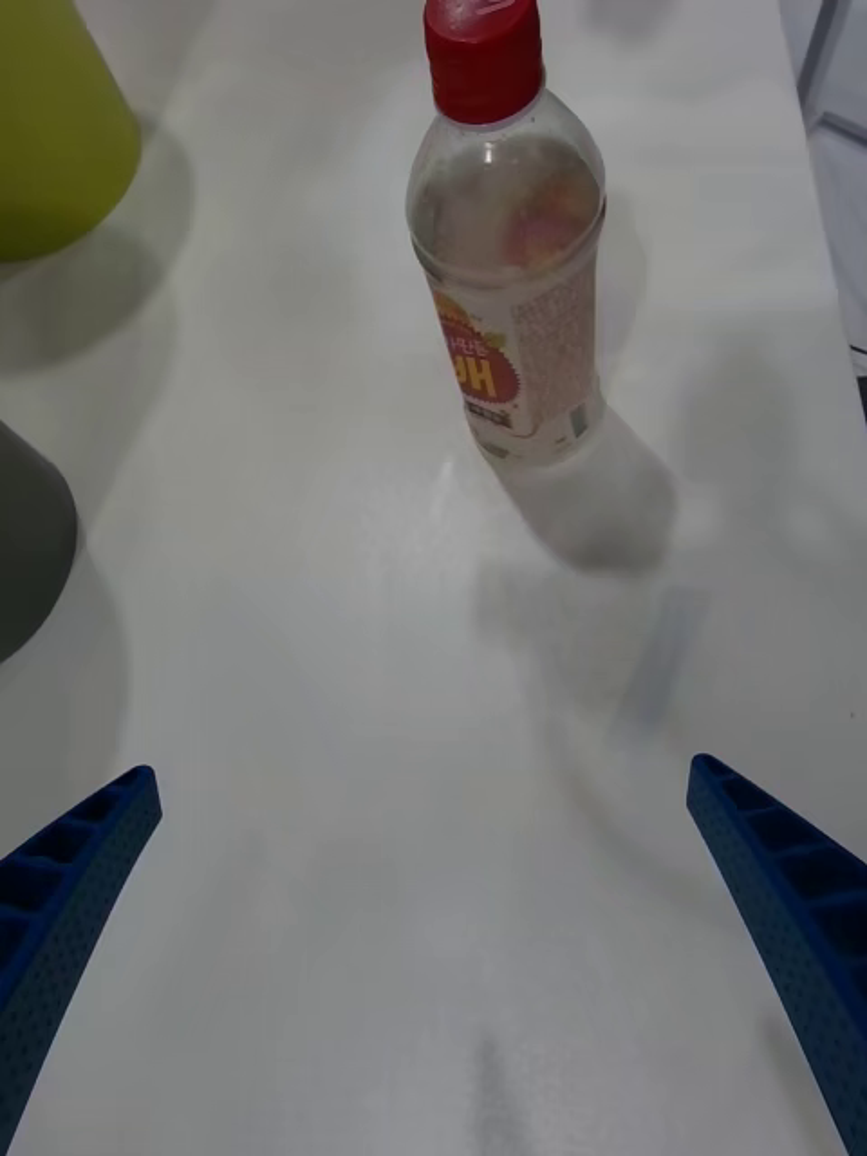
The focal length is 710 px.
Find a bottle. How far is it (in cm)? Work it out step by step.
Location: (506, 270)
Opposite edges: (410, 233), (600, 233)
Size in the image = 600 - 410 = 190 px
Real size ≈ 6.3 cm
Distance = focal length · real size / size in the image = 710 · 6.3 / 190 = 23.5 cm
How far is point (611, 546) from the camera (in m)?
0.35
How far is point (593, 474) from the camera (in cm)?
36.0
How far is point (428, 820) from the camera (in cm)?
32.6
